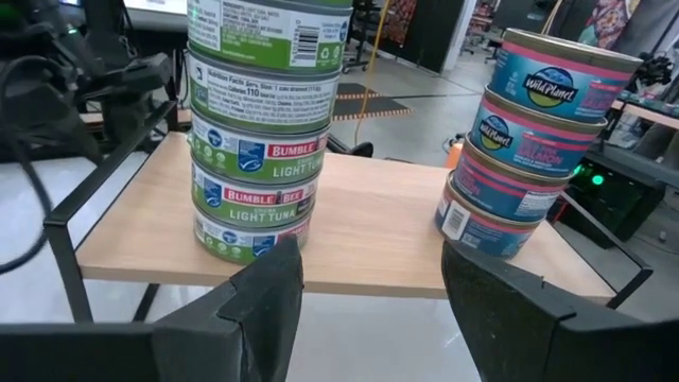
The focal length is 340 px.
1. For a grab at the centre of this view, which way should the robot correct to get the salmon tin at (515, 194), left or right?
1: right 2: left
1
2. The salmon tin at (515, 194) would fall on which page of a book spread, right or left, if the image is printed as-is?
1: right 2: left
1
